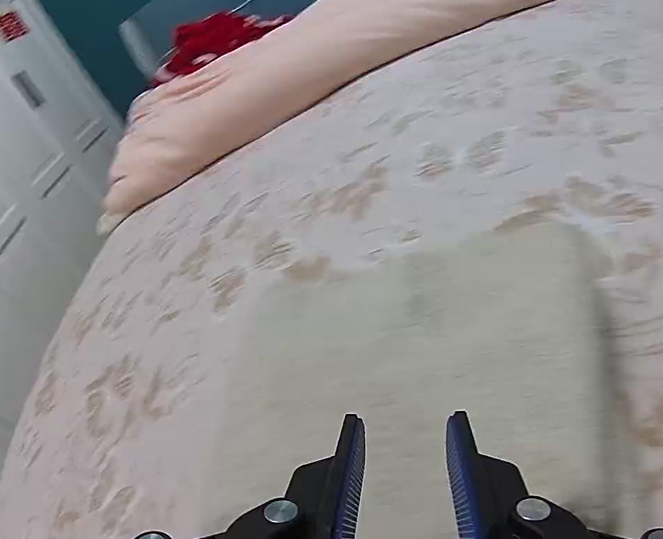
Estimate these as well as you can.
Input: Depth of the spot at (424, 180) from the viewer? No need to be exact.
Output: 0.48 meters
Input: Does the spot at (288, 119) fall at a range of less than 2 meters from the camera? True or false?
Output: true
